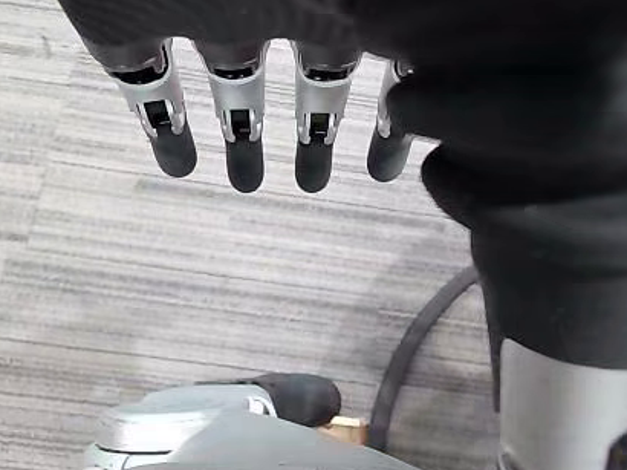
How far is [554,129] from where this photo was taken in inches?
2.13

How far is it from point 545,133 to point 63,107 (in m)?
0.721

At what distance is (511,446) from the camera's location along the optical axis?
0.272ft

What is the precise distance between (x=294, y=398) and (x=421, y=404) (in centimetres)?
16.8

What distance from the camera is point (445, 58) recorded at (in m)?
0.062

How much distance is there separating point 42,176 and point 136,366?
0.287 meters

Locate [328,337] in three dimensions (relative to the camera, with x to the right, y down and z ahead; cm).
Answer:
(1.8, 13.3, 58.3)

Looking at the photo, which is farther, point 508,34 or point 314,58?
point 314,58

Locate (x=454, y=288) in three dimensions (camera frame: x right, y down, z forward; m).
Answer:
(0.190, 0.073, 0.624)

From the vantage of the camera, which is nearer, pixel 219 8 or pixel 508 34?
pixel 508 34

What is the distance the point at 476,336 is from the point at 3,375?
1.960ft

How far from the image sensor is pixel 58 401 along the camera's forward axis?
52.2 centimetres

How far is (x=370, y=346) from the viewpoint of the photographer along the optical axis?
585 millimetres

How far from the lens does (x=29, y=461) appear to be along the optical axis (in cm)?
49.8

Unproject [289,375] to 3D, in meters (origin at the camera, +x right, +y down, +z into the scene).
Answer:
(-0.029, 0.170, 0.538)

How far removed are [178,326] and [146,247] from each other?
11.5 centimetres

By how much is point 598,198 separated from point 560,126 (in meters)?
0.010

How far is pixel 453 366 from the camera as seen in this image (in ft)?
1.920

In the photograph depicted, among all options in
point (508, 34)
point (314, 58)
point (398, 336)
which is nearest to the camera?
point (508, 34)

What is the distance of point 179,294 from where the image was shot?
0.580 meters

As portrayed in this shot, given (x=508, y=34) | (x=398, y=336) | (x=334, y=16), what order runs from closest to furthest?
(x=508, y=34) < (x=334, y=16) < (x=398, y=336)

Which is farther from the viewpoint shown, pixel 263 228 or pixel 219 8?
pixel 263 228

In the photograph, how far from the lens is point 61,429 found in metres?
0.512
